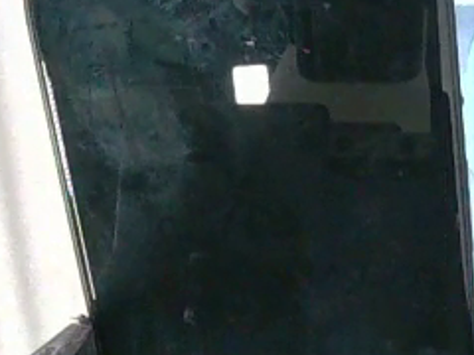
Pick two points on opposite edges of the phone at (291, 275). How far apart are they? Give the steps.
True size ≈ 6.8 cm
Endpoints: (90, 299), (466, 255)
Size in pixels = √((466 - 90)² + (299 - 255)²) = 379 px
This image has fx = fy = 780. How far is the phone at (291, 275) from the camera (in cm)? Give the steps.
Depth = focal length × true size / size in pixels = 780 × 6.8 / 379 = 14.0 cm
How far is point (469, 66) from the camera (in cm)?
17.2
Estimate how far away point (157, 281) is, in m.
0.140
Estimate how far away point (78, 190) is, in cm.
13.7
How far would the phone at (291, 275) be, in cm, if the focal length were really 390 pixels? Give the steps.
Depth = focal length × true size / size in pixels = 390 × 6.8 / 379 = 7.0 cm
